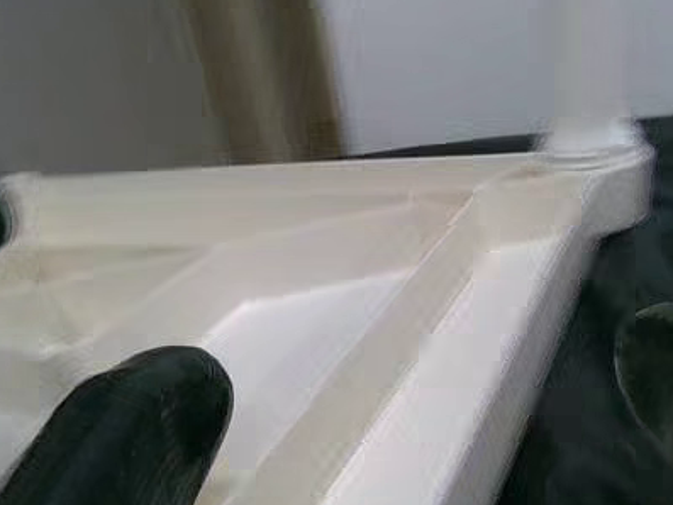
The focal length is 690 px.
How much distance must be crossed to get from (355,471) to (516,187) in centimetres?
15.7

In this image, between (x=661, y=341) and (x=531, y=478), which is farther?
(x=531, y=478)

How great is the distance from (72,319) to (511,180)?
190 millimetres

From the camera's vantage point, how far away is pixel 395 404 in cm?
19.0

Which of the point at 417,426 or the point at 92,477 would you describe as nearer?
the point at 92,477

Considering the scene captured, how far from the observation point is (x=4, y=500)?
0.202 feet

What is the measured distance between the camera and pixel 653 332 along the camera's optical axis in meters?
0.091

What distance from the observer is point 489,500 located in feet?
0.549

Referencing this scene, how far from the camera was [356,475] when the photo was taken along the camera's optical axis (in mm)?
165

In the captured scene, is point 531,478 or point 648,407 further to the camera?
point 531,478

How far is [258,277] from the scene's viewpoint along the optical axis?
30.0 centimetres

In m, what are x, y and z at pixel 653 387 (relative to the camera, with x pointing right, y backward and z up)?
(0.043, -0.089, -0.018)

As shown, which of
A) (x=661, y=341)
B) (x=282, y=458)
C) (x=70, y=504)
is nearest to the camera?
(x=70, y=504)

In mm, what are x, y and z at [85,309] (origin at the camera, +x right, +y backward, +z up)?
(-103, -287, -24)

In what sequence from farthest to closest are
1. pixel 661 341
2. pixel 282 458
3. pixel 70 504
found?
pixel 282 458 > pixel 661 341 > pixel 70 504

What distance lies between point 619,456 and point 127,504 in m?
0.155

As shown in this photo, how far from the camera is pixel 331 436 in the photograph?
172 millimetres

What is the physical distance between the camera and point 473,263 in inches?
10.43

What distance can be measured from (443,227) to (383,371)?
10.8 cm

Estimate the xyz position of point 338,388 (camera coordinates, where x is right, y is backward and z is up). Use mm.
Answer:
(1, -182, -37)

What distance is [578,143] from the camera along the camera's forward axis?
297 mm

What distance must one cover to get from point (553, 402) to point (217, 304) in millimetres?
144

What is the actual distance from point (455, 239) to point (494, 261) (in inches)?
0.82
